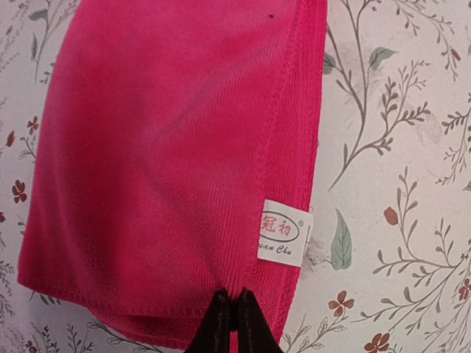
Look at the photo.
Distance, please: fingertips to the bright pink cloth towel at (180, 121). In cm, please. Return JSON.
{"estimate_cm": 7.8}
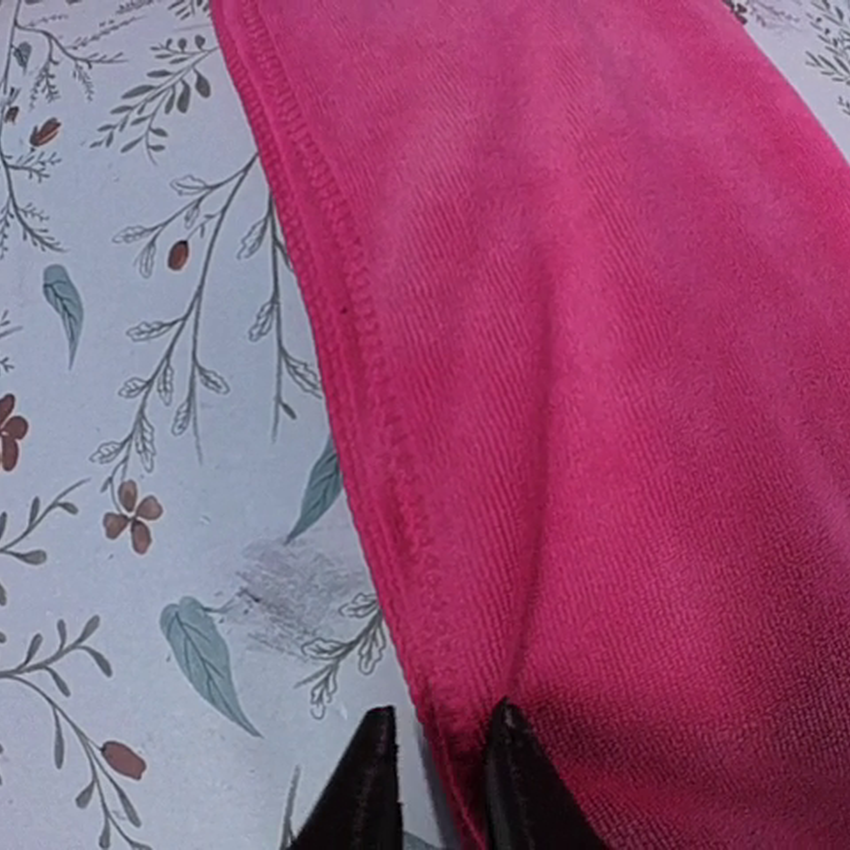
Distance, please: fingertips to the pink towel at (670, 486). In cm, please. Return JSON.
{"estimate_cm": 6.1}
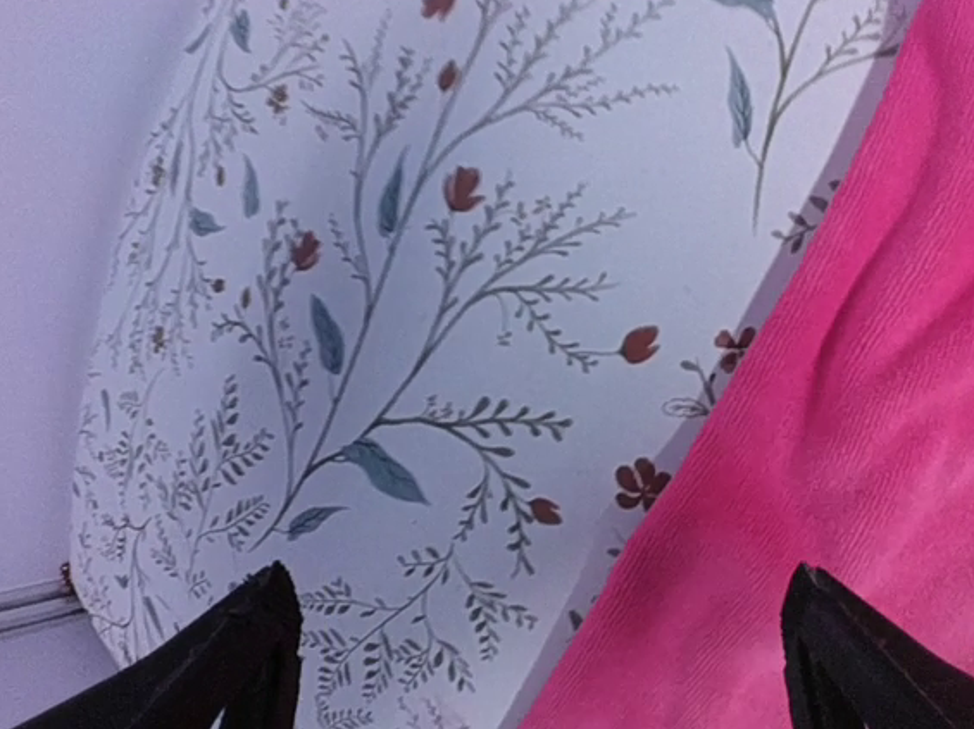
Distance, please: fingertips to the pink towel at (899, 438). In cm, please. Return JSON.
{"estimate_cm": 8.9}
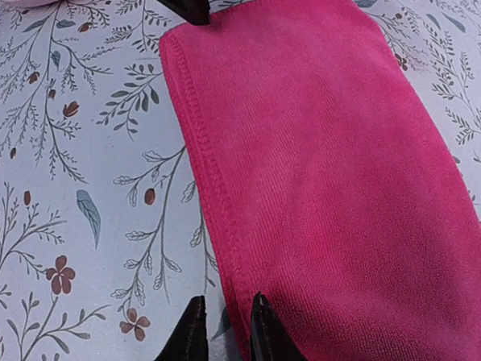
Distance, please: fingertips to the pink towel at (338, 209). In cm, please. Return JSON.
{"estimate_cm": 6.5}
